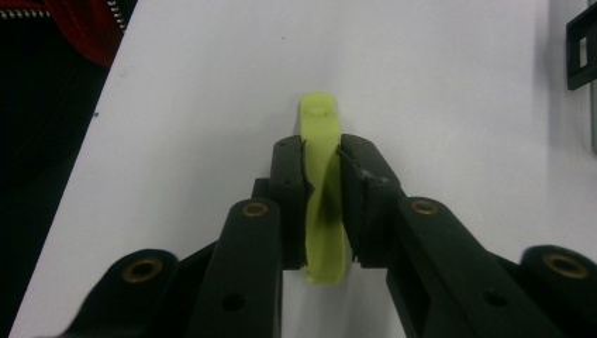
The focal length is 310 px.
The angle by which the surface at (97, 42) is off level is 50 deg.
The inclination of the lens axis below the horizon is 74 deg.
